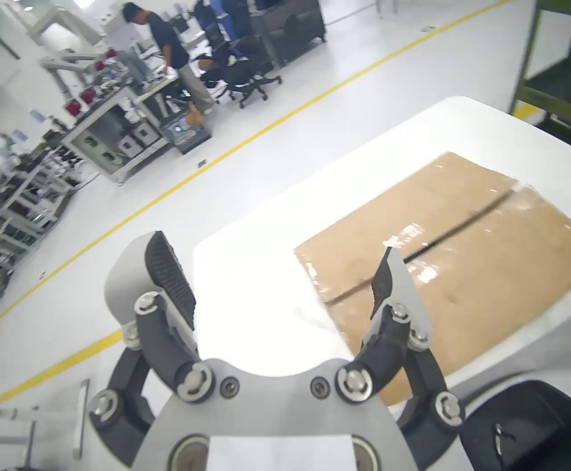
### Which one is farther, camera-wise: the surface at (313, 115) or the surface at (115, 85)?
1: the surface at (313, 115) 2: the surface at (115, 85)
2

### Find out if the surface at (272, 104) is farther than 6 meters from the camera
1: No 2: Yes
1

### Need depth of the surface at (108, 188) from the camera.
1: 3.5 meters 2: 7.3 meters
1

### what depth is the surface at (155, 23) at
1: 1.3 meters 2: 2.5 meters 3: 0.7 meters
2

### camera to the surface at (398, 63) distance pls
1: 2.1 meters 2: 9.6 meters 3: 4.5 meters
1

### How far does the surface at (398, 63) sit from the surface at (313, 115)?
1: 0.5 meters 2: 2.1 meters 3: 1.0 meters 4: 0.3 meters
3

